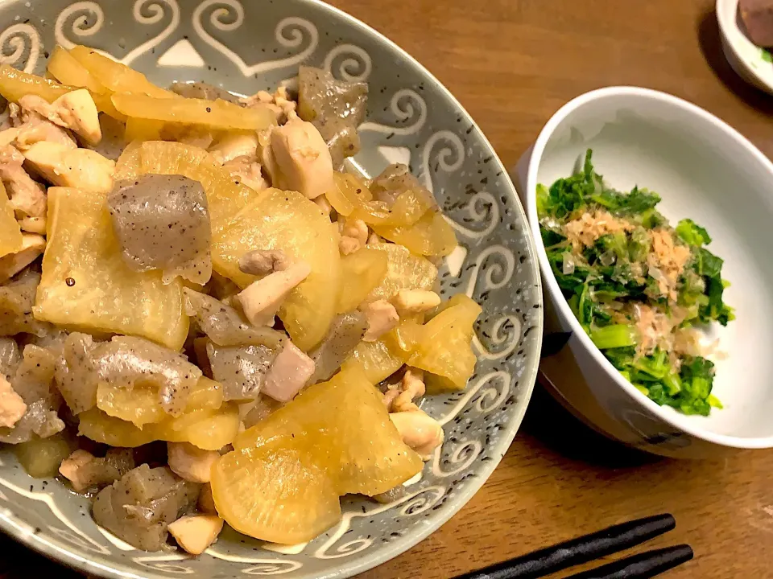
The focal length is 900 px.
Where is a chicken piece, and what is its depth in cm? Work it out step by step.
Position in the image: (72, 166)
Endpoints: (23, 152), (112, 178)
Apparent span = √((112 - 23)² + (178 - 152)²) = 93 px
Real span ≈ 2.5 cm
Depth = focal length × real span / apparent span = 900 × 2.5 / 93 = 24.2 cm
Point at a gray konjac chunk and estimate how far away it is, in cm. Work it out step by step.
Position in the image: (163, 226)
Endpoints: (125, 179), (208, 281)
Apparent span = √((208 - 125)² + (281 - 179)²) = 132 px
Real span ≈ 3.3 cm
Depth = focal length × real span / apparent span = 900 × 3.3 / 132 = 22.5 cm
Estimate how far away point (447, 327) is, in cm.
27.9
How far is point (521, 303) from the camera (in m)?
0.28
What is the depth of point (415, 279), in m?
0.29
